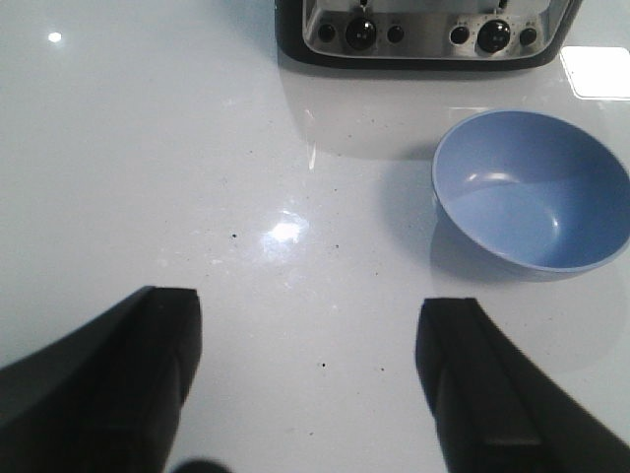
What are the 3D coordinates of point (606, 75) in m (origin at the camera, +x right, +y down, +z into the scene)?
(0.278, -0.133, 0.465)

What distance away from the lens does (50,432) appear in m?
0.068

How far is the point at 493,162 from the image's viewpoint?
383 mm

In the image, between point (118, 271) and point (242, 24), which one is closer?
point (118, 271)

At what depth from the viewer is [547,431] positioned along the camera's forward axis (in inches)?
2.82

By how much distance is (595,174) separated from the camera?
1.147ft

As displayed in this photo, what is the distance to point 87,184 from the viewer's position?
38.9 centimetres

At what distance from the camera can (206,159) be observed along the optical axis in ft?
1.328

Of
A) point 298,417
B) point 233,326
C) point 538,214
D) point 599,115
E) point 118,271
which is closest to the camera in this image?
point 298,417

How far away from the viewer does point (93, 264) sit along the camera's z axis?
351mm

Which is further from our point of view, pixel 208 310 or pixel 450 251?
pixel 450 251

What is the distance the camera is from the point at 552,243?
357 millimetres

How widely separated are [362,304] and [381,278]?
25mm

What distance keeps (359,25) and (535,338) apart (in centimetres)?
28.2

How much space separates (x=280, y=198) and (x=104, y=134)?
0.167 metres

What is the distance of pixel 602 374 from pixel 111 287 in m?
0.332

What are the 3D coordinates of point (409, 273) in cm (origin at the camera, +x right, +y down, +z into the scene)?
(6.8, 4.3, 34.9)

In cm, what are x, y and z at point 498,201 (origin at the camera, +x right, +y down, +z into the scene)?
(14.3, -1.0, 37.8)

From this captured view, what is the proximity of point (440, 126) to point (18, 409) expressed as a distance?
40.5 cm

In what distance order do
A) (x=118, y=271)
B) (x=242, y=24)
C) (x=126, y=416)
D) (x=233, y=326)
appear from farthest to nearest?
1. (x=242, y=24)
2. (x=118, y=271)
3. (x=233, y=326)
4. (x=126, y=416)

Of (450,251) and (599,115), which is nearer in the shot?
(450,251)

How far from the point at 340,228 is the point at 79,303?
0.628ft

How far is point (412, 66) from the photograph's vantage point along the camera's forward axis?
1.452 ft
